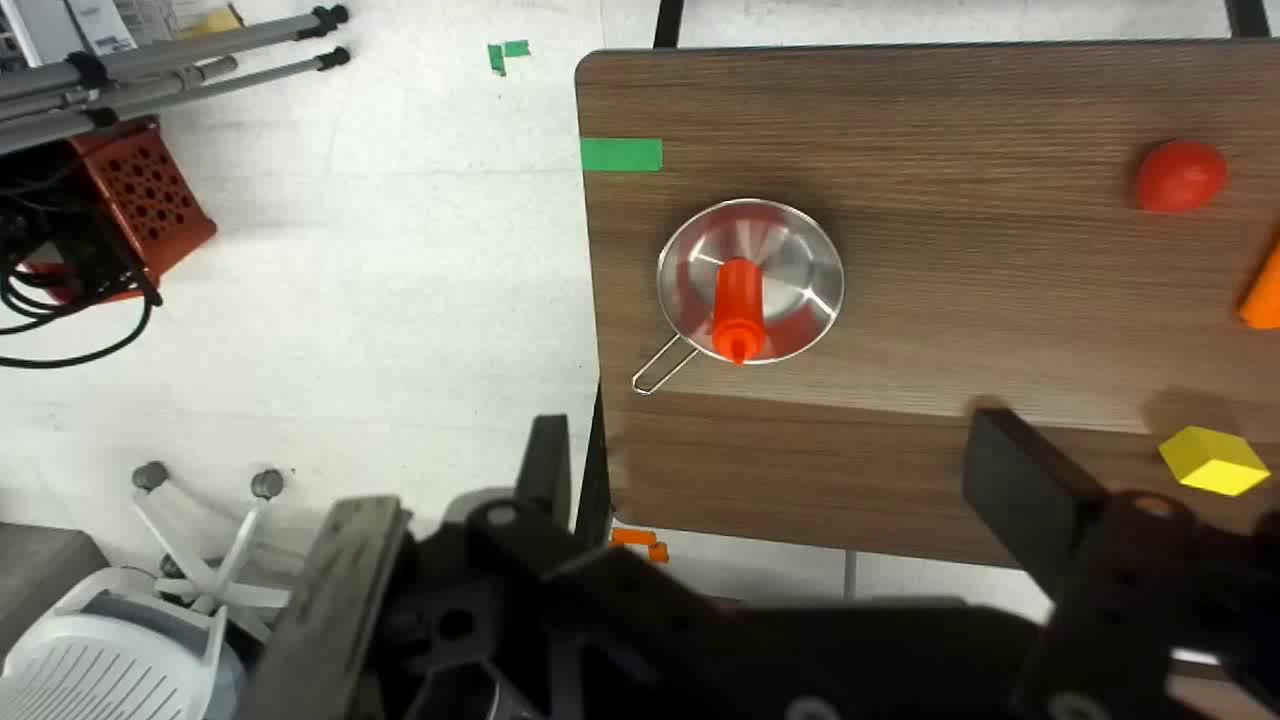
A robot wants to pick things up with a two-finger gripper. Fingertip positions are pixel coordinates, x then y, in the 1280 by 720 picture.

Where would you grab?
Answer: [[1122, 212], [1225, 132]]

